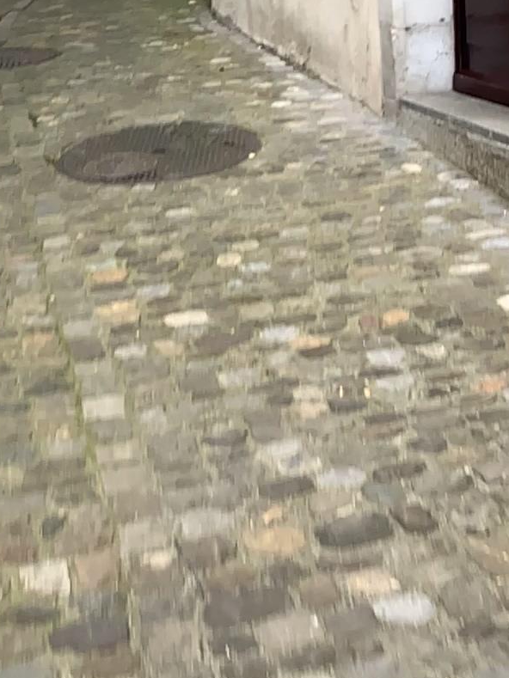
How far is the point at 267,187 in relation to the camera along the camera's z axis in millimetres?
4233

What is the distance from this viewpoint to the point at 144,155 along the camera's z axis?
15.3 feet

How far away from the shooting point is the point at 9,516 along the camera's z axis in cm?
256

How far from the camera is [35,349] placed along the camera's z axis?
10.6ft

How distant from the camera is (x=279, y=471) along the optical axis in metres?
2.64

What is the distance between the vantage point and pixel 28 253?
3859 millimetres

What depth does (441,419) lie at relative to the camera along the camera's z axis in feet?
9.08

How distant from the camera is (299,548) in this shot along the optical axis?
2400 millimetres

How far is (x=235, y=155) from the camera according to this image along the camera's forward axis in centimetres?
458
